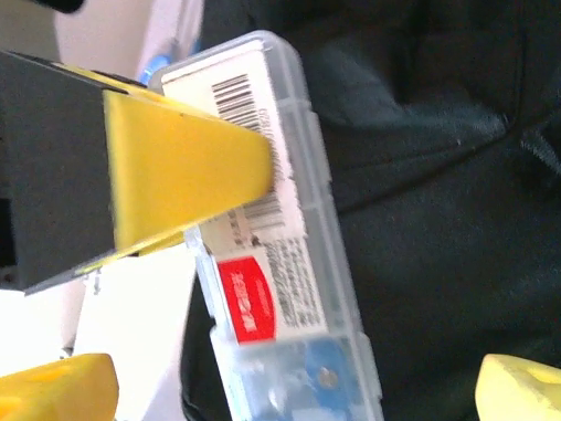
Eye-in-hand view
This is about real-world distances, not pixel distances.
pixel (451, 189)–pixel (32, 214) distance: 0.165 metres
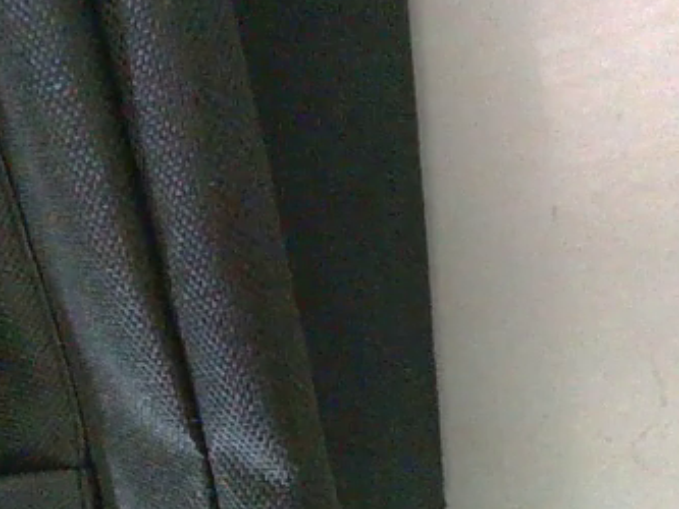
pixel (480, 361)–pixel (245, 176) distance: 0.082 metres
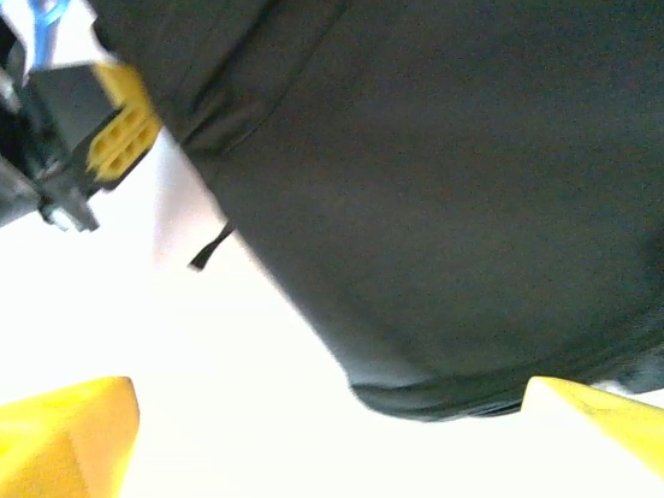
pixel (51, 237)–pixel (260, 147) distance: 0.305 metres
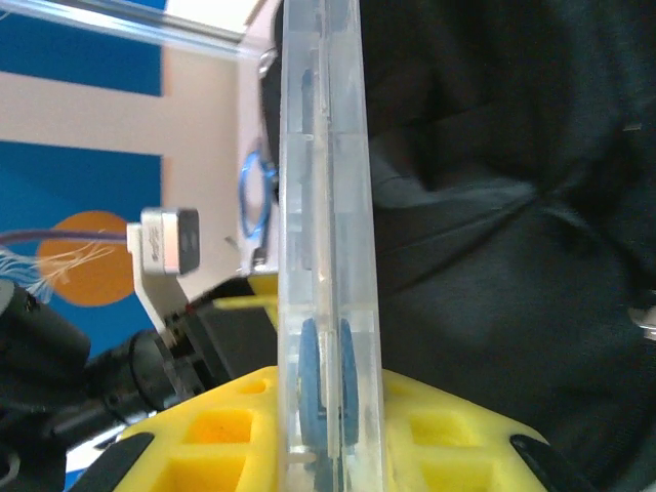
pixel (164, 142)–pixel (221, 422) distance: 0.751 metres
